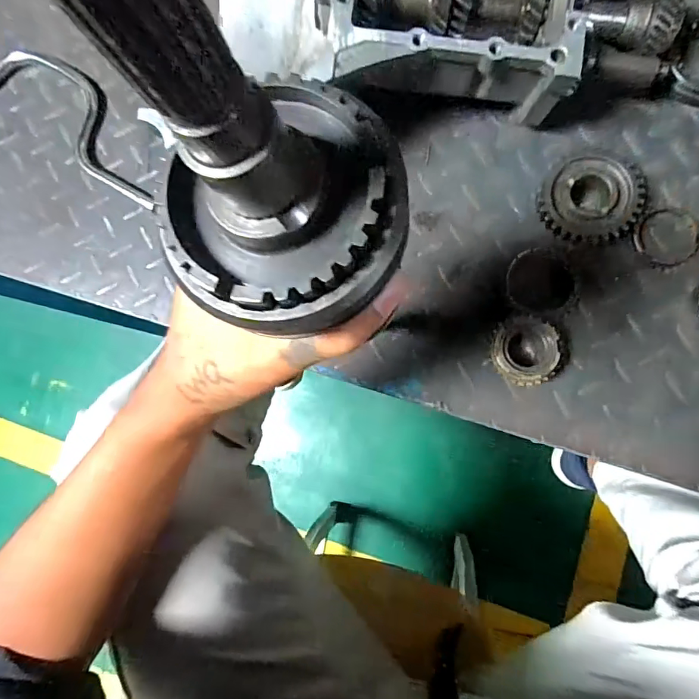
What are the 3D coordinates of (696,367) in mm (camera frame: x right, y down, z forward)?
(278, 15, 379)

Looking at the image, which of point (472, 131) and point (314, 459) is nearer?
point (472, 131)

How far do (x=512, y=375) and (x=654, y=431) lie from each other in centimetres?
12.6

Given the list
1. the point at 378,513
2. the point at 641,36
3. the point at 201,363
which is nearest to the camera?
the point at 201,363

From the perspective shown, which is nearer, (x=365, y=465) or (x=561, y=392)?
(x=561, y=392)

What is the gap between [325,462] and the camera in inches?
42.70

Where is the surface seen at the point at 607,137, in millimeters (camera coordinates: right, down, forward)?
(221, -181, 406)

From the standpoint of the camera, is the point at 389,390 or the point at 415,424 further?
the point at 415,424

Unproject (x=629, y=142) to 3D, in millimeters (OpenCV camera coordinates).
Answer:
(240, -178, 405)

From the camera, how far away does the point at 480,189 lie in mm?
417

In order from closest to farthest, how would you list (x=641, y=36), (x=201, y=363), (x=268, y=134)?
(x=268, y=134) → (x=201, y=363) → (x=641, y=36)

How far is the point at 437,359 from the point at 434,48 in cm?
23.0

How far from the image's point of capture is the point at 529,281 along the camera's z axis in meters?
0.40

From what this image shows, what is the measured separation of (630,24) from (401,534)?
94.2 cm

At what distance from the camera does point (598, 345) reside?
0.39 meters

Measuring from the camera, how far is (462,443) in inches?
40.61

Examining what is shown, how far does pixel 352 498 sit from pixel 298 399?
0.826 feet

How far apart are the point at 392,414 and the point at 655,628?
726mm

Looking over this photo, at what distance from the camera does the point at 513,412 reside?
39.2 centimetres

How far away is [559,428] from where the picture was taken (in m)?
0.38

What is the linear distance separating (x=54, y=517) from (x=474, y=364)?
1.035 ft

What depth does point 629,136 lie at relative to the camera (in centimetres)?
40.6

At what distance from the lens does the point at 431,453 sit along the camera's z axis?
1.04 m
